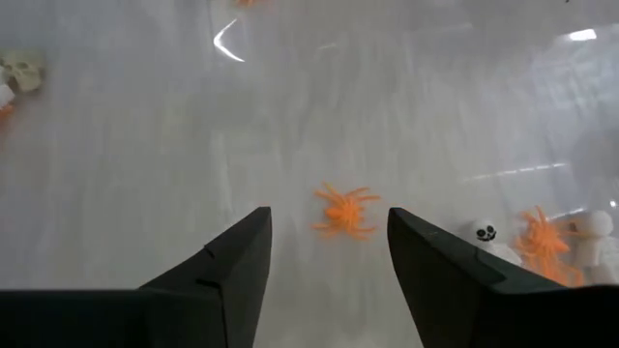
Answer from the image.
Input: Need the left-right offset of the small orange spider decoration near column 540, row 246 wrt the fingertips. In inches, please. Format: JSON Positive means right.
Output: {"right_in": 3.9}
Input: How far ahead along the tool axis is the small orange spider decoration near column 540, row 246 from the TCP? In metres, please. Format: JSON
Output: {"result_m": 0.030}
